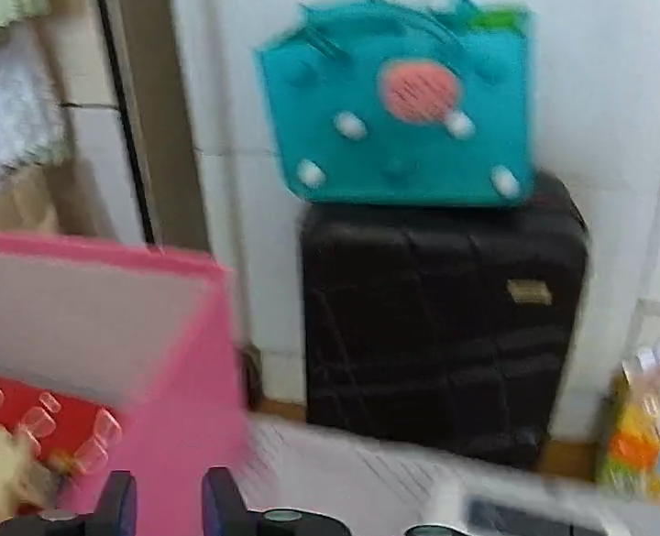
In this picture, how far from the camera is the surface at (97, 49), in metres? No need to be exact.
approx. 1.09 metres

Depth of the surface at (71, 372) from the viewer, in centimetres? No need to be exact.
approx. 32 centimetres

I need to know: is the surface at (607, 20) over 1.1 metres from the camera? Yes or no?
no

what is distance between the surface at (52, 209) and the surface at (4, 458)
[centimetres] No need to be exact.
approx. 95 centimetres

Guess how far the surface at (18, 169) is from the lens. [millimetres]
approx. 1108 millimetres

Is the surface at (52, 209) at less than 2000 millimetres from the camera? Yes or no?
yes

